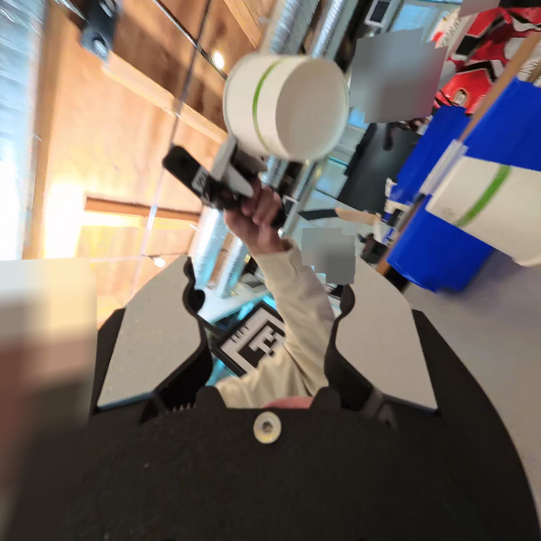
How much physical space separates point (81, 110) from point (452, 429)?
2.50 m

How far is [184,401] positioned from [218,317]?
4.03m

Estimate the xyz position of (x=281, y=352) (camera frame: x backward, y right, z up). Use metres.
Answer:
(-0.477, 0.024, -0.173)

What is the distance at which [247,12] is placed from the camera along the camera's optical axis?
7.794 feet

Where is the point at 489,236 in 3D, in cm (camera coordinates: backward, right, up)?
(-24.3, 23.4, 3.6)

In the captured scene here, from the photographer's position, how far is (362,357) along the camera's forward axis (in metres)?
0.07

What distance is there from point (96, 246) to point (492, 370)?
10.931ft

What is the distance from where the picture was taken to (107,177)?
2.37 meters

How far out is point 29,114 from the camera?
1.16 m

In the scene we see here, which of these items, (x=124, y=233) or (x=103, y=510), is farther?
(x=124, y=233)

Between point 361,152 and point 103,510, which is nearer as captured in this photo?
point 103,510

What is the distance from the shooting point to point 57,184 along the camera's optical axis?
1.65 meters

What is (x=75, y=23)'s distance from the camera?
4.300 ft

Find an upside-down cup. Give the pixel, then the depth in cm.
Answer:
(483, 210), 23.0 cm

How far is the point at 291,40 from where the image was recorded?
2.55 metres

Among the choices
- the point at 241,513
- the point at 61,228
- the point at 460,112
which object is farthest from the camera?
the point at 61,228

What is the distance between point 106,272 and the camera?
2.92m

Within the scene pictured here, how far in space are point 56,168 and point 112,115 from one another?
878mm
